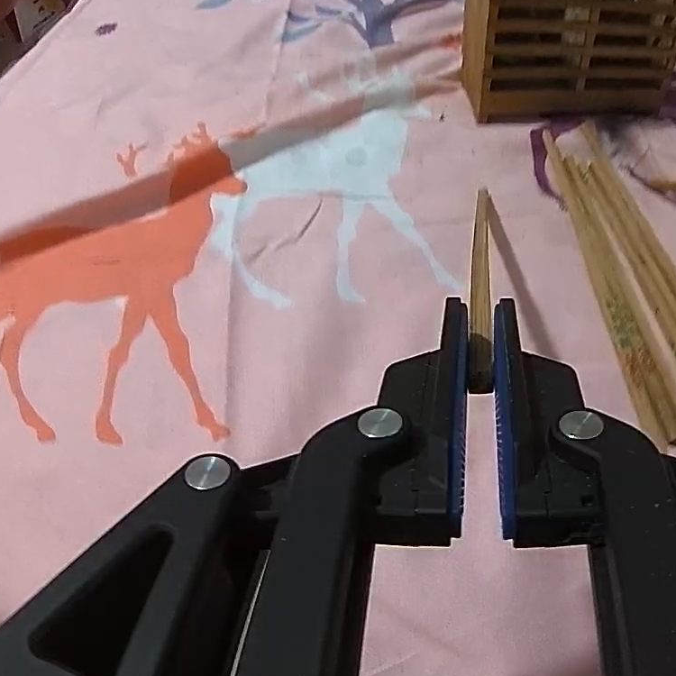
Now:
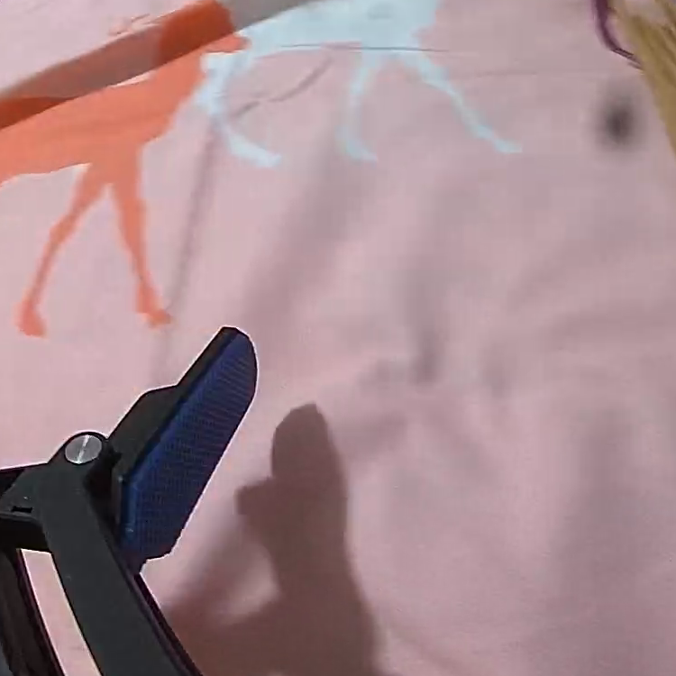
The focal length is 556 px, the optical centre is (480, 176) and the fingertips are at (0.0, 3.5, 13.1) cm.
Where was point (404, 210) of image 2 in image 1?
[389, 344]
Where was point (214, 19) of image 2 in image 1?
[216, 164]
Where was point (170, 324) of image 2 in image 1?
[230, 436]
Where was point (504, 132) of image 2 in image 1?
[459, 276]
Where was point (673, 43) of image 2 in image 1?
[596, 186]
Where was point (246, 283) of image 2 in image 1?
[282, 403]
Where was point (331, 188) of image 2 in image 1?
[333, 326]
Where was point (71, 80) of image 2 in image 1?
[95, 213]
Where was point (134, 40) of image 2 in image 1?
[150, 181]
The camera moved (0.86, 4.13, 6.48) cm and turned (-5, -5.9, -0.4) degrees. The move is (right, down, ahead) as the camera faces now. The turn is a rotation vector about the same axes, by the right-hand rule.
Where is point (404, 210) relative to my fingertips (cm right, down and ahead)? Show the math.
Match in image 1: (389, 344)
Lens distortion: too large to triangulate
Depth by eye ≈ 17.3 cm
Right of the camera = (x - centre x) * depth / focal length = (404 - 480) * 17.3 / 556 = -2.4 cm
Down from the camera = (y - centre y) * depth / focal length = (210 - 176) * 17.3 / 556 = 1.1 cm
Offset = (right, down, depth) - fingertips = (-2.4, 1.1, 17.3) - (0.0, 3.5, 13.1) = (-2.4, -2.4, 4.2) cm
Between the fingers? no
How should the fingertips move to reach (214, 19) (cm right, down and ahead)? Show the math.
Match in image 1: (216, 164)
Lens distortion: too large to triangulate
Depth by eye ≈ 24.3 cm
Right of the camera ≈ -13.1 cm
Down from the camera ≈ -7.7 cm
Offset = (right, down, depth) - fingertips = (-13.1, -7.7, 24.3) - (0.0, 3.5, 13.1) = (-13.1, -11.2, 11.2) cm
Between the fingers? no
